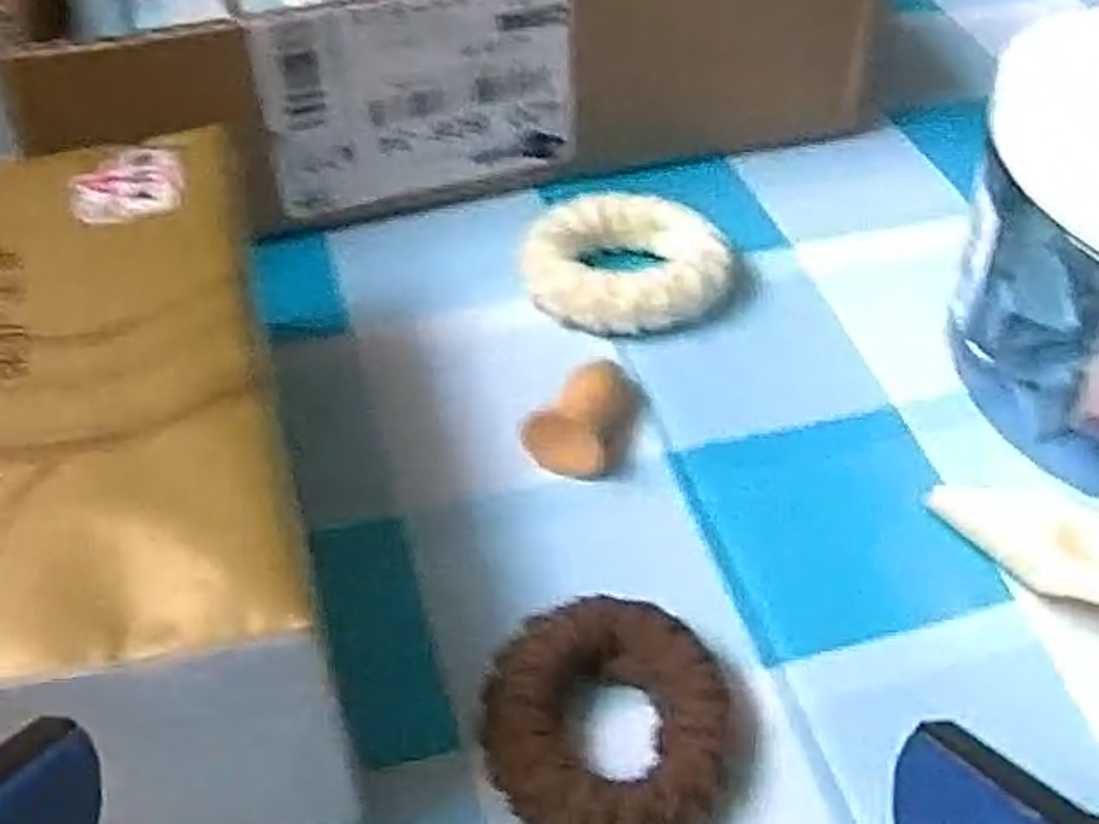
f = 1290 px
If this photo were mirrored left-to-right, would the gold tissue pack then appear to the right of the cream scrunchie at (612, 303)?
yes
If a box is put right beside the brown scrunchie at (602, 638) on its right-hand side in the picture, is it horizontally closer to the gold tissue pack than the brown scrunchie at (602, 638) is?
no
If the robot collected items in top-down order as shown in the photo, which of the gold tissue pack or the cream scrunchie at (612, 303) would be collected earlier?
the cream scrunchie
In a depth map from this camera where larger values mean farther, would the gold tissue pack have a smaller value than the cream scrunchie at (612, 303)?
yes
